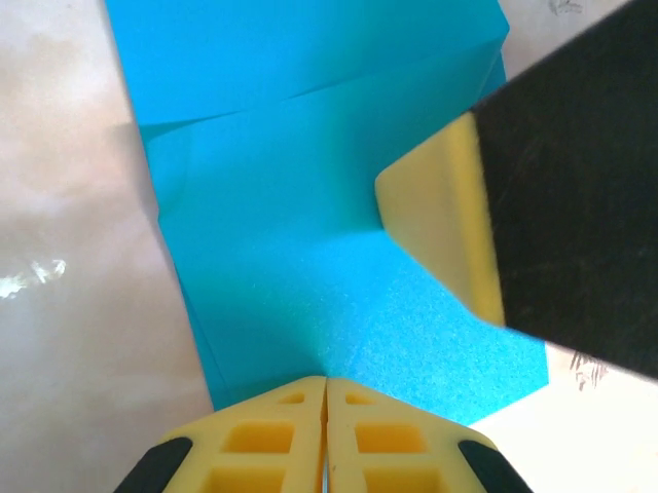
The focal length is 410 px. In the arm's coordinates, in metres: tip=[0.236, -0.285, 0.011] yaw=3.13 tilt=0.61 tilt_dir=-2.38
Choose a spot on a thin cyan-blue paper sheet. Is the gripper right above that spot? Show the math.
Thin cyan-blue paper sheet: pixel (275, 107)
Where the gripper would land: (324, 396)
Error right in the picture ≈ -0.013 m
Error up in the picture ≈ 0.065 m
Picture right, in the arm's axes = (cos(yaw), sin(yaw)) = (cos(3.13), sin(3.13)) = (-1.000, 0.012)
Picture up, in the arm's axes = (-sin(yaw), cos(yaw)) = (-0.012, -1.000)
Move = error right × picture right + error up × picture up = -0.013 × (-1.000, 0.012) + 0.065 × (-0.012, -1.000) = (0.012, -0.065) m
Target = tip + move = (0.236, -0.285) + (0.012, -0.065) = (0.248, -0.350) m
Length of the move = √(0.012² + (-0.065)²) = 0.066 m
Lined up (within 0.02 m)? 0.066 ≥ 0.02, so no
